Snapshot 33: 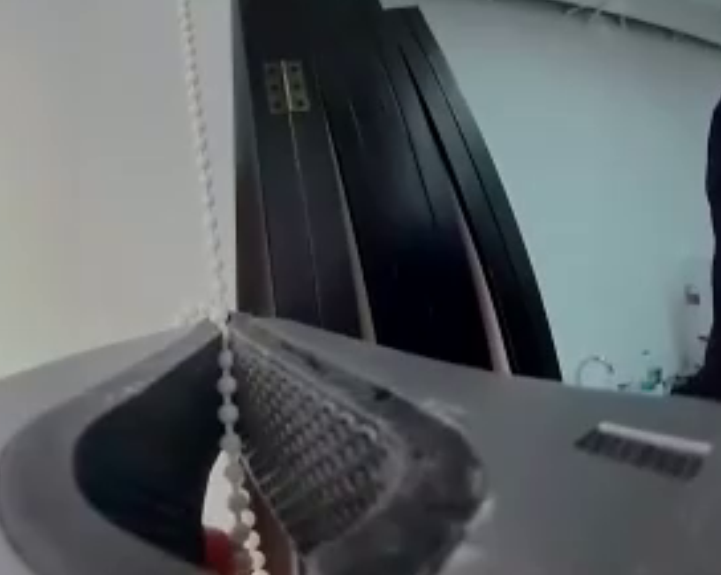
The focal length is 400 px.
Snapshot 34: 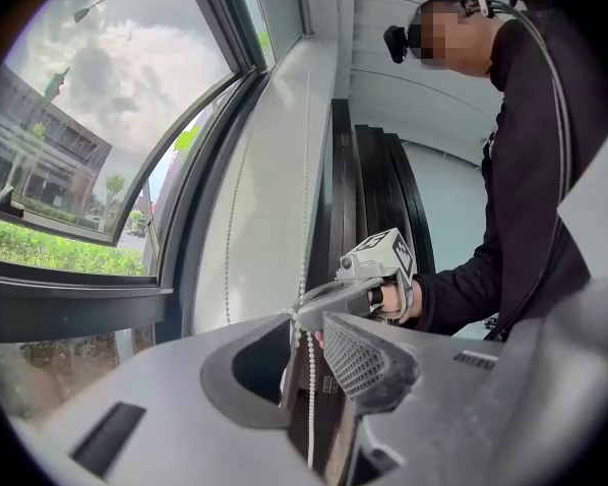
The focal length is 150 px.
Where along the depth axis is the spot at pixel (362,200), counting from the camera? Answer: Approximately 0.472 m.
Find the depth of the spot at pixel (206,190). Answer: Approximately 0.319 m.
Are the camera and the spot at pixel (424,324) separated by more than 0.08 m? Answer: Yes.
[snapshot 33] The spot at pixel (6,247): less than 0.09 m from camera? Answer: No.
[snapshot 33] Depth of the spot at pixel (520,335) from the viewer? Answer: Approximately 0.509 m.
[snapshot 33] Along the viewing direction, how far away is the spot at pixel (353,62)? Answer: Approximately 0.449 m.
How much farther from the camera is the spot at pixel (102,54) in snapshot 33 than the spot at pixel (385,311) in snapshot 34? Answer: 0.025 m.
